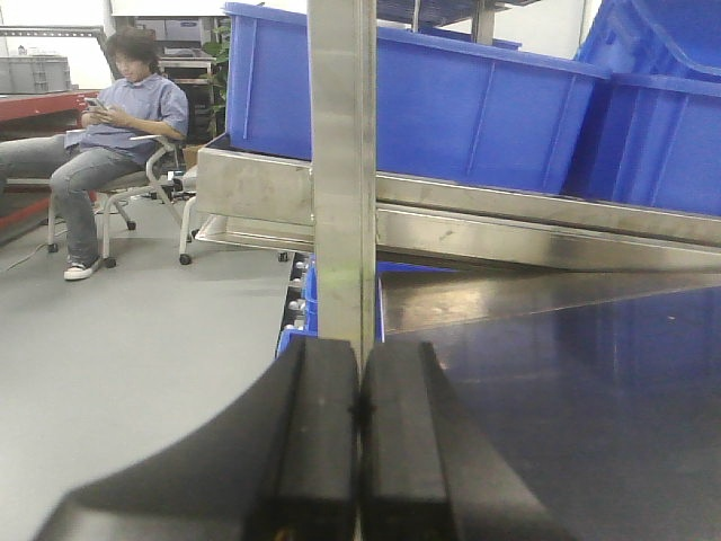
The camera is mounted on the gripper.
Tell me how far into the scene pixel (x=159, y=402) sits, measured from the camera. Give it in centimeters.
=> 174.3 cm
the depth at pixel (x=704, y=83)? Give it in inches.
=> 24.3 in
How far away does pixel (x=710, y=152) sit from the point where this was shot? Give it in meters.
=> 0.653 m
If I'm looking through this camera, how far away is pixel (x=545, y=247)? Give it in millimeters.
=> 600 mm
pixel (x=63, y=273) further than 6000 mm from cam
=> No
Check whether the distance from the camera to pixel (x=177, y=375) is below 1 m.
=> No
